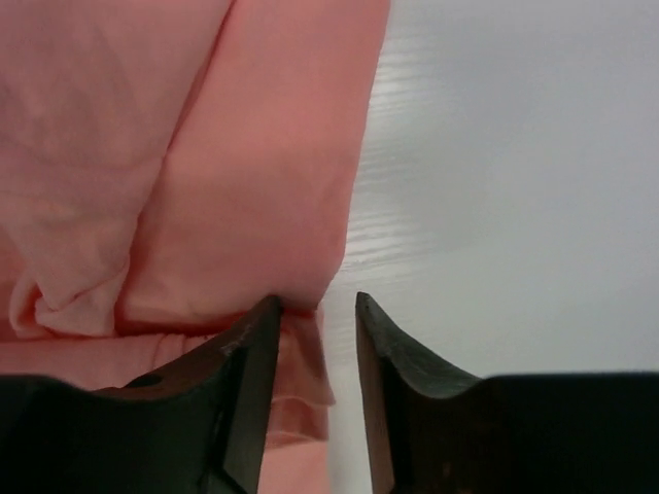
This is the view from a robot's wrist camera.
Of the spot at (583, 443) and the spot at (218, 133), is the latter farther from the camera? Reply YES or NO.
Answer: YES
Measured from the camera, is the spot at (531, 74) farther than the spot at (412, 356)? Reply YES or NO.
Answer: YES
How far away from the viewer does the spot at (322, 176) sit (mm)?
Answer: 152 mm
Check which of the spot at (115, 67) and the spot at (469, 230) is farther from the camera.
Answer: The spot at (469, 230)
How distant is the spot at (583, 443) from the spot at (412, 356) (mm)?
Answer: 59 mm
